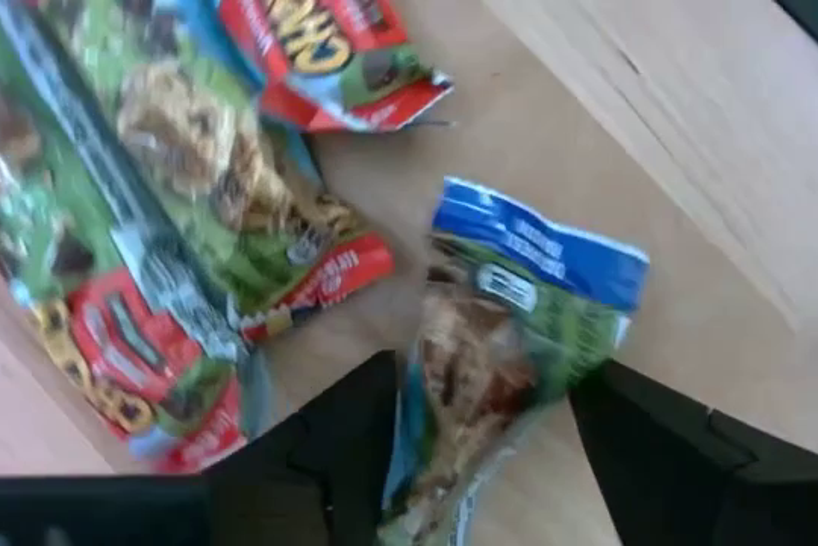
[request] How far away is the blue-green bar located at (511, 349) from the hand's fingertips? No need to be exact. Use a full sentence.
[reply] The blue-green bar located at (511, 349) sits 3 centimeters from the gripper's fingertips.
